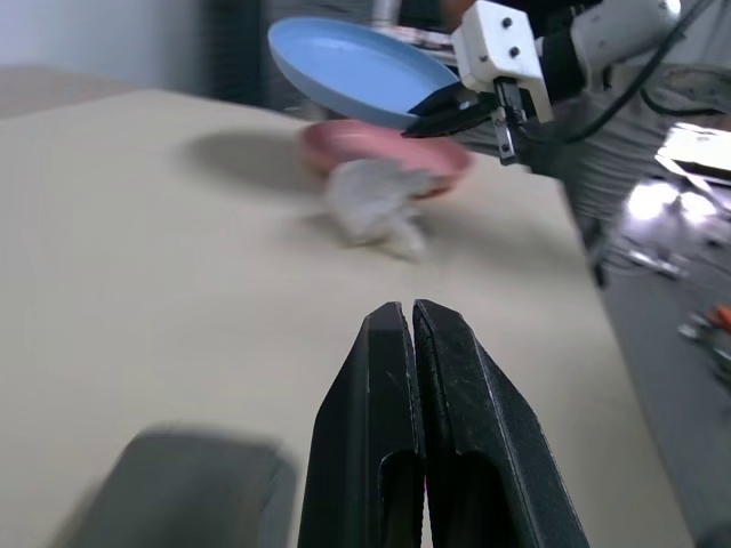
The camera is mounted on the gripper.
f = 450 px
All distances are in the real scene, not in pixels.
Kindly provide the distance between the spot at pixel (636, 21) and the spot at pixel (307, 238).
Around 26 cm, point to point.

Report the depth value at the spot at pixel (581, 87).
Maybe 31 cm.

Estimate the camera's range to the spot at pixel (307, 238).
Roughly 33 cm from the viewpoint.

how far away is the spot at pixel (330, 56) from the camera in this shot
It's roughly 43 cm from the lens.

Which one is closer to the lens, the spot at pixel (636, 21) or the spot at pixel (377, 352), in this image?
The spot at pixel (377, 352) is nearer.

